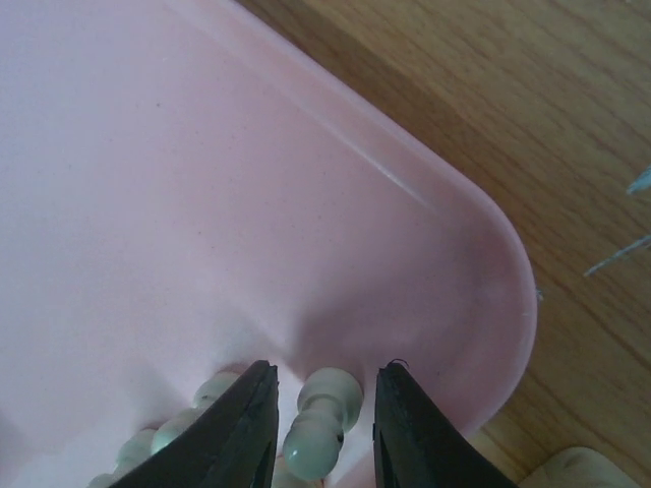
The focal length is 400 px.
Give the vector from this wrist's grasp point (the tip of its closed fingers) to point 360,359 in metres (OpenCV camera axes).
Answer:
(0.008, -0.005, 0.004)

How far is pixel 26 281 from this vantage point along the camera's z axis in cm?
12.5

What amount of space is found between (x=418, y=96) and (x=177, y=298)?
0.08 metres

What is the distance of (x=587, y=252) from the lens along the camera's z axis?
3.43 inches

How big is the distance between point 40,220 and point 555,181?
0.14 m

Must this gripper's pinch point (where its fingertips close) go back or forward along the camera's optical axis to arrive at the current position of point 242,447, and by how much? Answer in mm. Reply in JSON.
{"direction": "back", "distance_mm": 36}

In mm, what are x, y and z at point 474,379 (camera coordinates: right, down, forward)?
(33, 31, 89)

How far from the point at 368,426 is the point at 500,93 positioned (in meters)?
0.09

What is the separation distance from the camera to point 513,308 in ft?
0.27

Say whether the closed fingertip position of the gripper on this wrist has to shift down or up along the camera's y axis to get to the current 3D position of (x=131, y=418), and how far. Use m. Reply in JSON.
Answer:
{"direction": "down", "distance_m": 0.019}

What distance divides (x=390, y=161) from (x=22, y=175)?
0.11 meters

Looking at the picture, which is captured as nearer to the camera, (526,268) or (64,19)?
(526,268)

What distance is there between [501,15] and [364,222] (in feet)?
0.18

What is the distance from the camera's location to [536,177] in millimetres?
88

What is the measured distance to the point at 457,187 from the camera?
0.270 ft

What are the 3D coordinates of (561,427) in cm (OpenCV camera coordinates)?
(5.5, 4.3, 9.2)

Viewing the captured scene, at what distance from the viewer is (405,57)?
0.09m

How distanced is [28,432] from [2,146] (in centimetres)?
9.3

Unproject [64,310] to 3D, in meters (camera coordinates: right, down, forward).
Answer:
(-0.081, 0.021, 0.122)

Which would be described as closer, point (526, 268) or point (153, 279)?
point (526, 268)

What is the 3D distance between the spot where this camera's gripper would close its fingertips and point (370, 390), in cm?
1.2

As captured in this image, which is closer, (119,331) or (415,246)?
(415,246)

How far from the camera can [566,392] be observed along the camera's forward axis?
3.58 inches

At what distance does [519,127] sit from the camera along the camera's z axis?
0.289ft

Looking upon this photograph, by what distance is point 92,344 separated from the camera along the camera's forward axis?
12.1 cm
